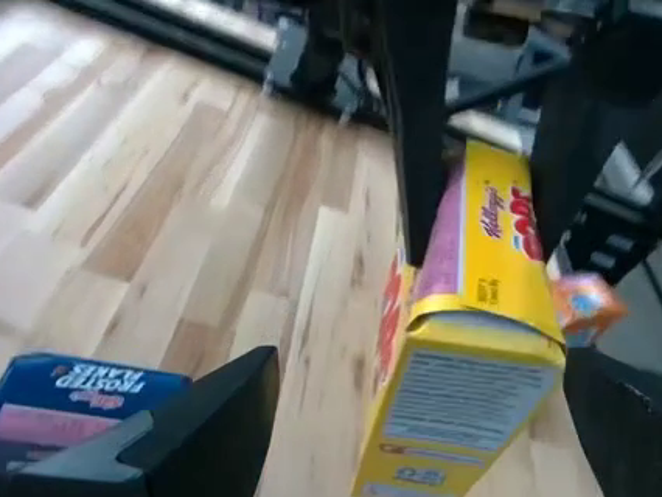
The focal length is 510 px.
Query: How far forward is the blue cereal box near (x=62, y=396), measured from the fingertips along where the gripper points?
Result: 7.3 cm
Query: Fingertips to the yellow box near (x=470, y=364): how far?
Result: 1.5 cm
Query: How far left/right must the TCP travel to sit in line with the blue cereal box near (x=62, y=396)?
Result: 13.6 cm left
